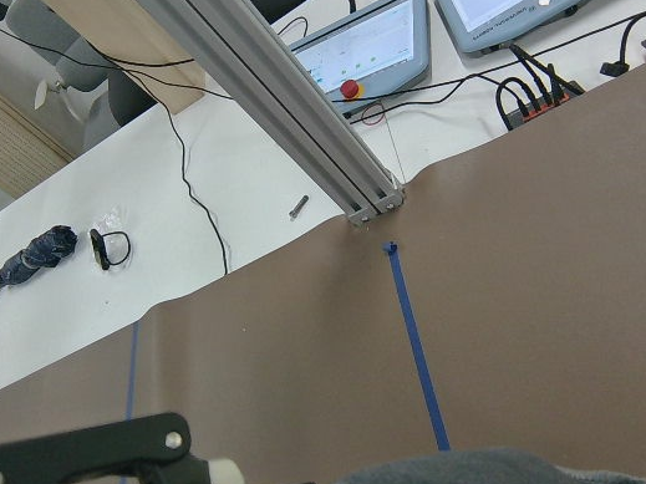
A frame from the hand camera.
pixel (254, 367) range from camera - 26.2 in
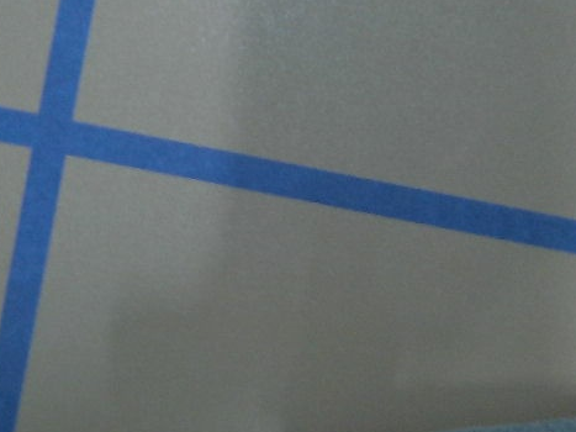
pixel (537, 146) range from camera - 6.9 in
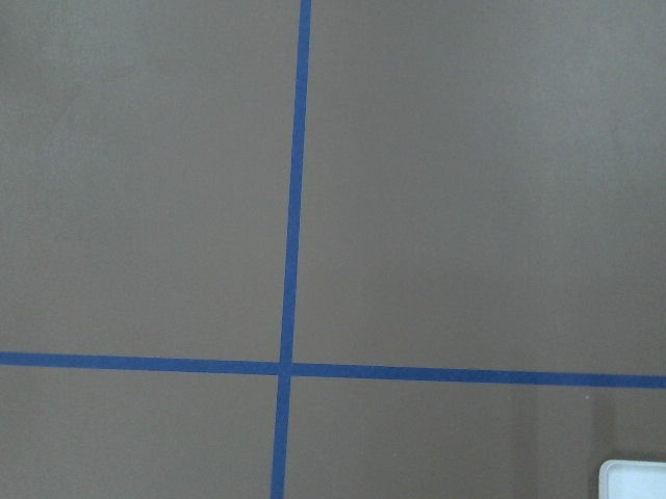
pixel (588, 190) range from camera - 16.5 in
